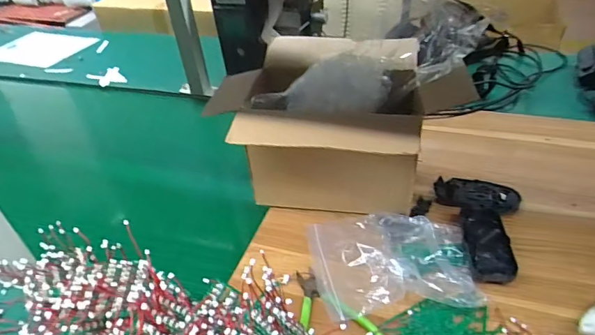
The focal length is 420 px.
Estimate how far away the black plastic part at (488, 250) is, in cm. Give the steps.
Endpoints: (478, 209), (499, 284)
True size ≈ 9.9 cm
Size in pixels = √((499 - 478)² + (284 - 209)²) = 78 px
Distance from the camera = focal length · true size / size in pixels = 420 · 9.9 / 78 = 53.3 cm
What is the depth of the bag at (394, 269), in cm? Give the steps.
Endpoints: (312, 270), (464, 254)
True size ≈ 18.9 cm
Size in pixels = √((464 - 312)² + (270 - 254)²) = 153 px
Distance from the camera = focal length · true size / size in pixels = 420 · 18.9 / 153 = 51.9 cm
